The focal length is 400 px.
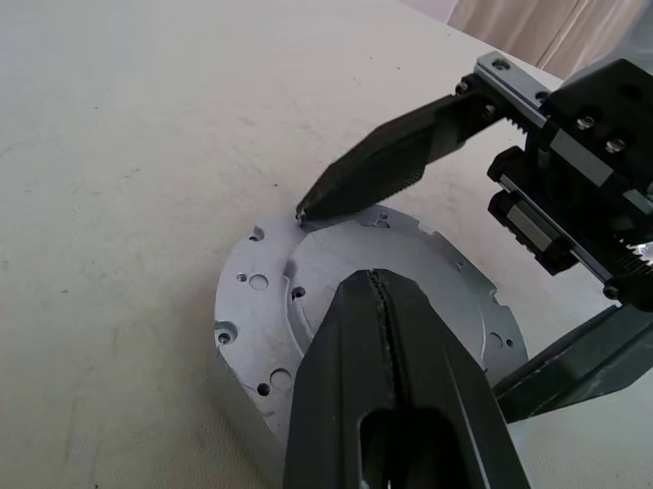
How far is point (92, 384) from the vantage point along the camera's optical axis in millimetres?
111

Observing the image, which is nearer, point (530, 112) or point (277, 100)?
point (530, 112)

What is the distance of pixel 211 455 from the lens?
10.7cm

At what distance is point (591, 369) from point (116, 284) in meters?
0.138

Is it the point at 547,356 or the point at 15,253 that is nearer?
the point at 547,356

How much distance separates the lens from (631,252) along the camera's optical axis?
0.116 metres

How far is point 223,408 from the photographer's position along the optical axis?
0.110 meters

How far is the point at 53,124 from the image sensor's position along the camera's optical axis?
172mm

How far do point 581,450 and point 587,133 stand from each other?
4.20 inches

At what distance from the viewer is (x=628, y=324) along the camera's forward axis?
0.101m

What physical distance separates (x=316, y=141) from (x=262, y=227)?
11.4 centimetres

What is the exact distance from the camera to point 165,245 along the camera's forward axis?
14.6cm

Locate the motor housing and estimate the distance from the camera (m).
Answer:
(240, 382), 0.088 m

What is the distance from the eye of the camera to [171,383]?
116 millimetres

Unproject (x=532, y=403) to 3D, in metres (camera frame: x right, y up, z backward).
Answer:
(0.048, -0.038, -0.096)

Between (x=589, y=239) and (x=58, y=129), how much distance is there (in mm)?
207

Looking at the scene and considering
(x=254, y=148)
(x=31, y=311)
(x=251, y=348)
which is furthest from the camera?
(x=254, y=148)

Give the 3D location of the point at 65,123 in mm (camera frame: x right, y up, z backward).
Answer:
(-115, 54, -174)
